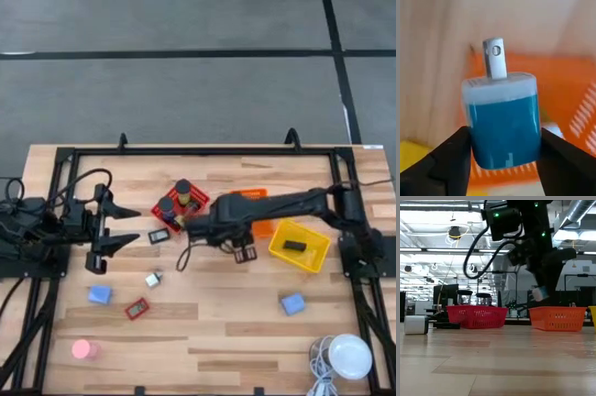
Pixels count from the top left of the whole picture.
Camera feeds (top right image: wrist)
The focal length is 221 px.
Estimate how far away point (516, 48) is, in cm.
18.3
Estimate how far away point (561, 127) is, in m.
0.252
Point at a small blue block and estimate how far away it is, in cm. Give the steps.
Position in the image: (501, 122)
Edges: (465, 108), (537, 97)
Apparent size = √((537 − 465)² + (108 − 97)²) = 73 px
Physical size ≈ 2.8 cm
Depth = focal length × physical size ÷ apparent size = 221 × 2.8 ÷ 73 = 8.5 cm
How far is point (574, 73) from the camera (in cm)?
16.6
